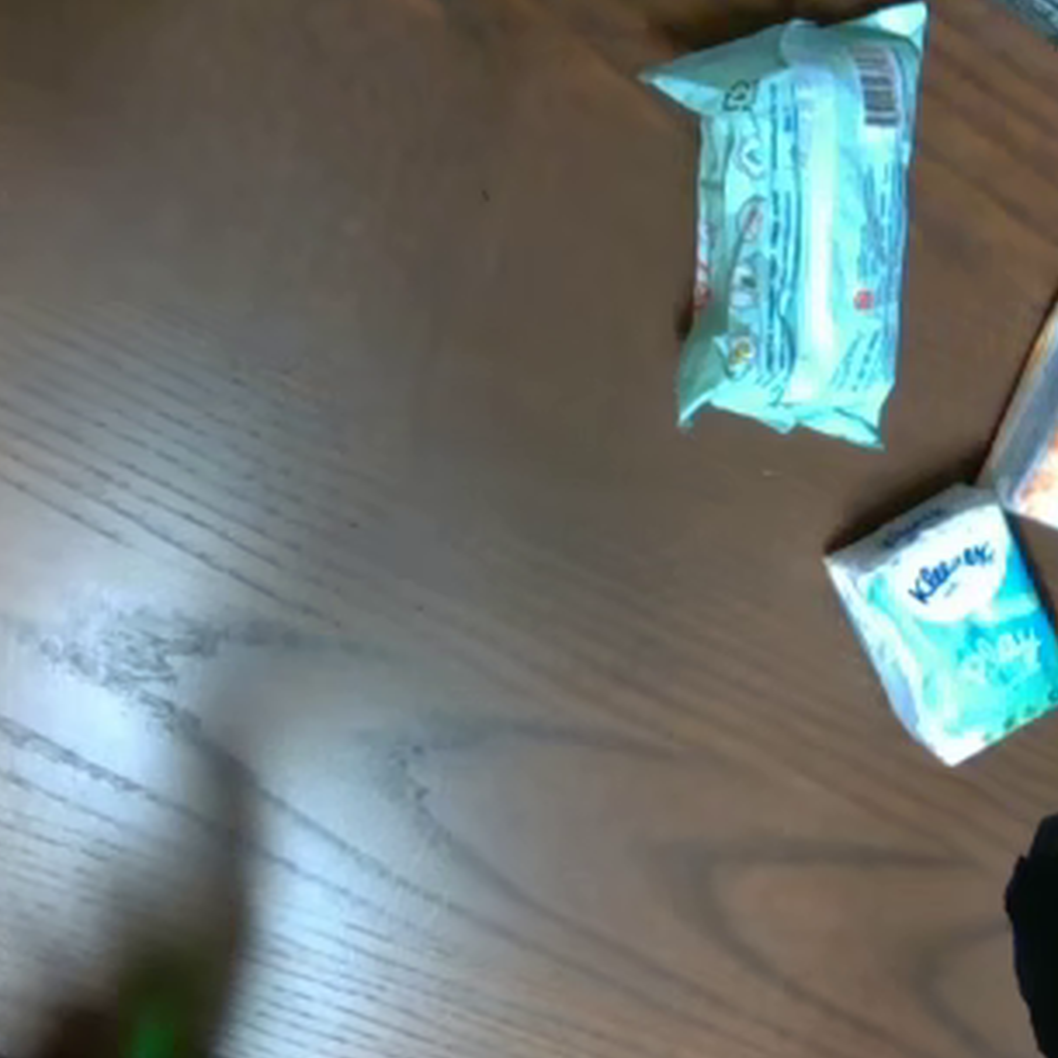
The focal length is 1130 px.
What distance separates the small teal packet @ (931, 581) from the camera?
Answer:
About 340 mm.
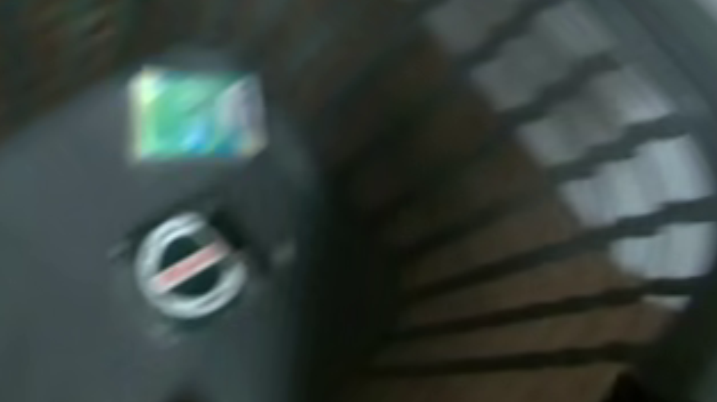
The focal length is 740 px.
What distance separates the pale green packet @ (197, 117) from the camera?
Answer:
About 444 mm.
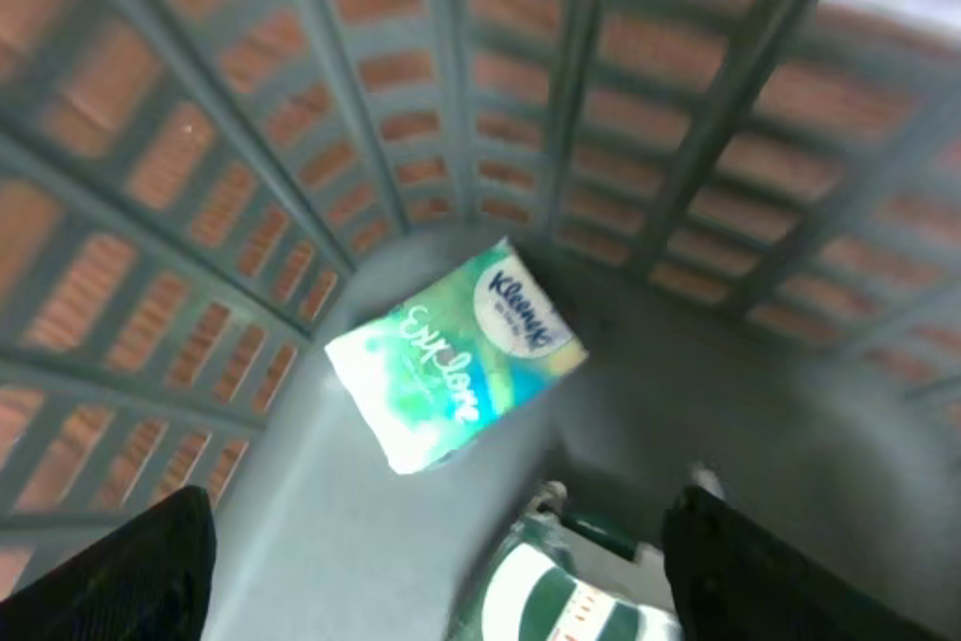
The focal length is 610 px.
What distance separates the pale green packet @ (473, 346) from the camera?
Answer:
About 193 mm.
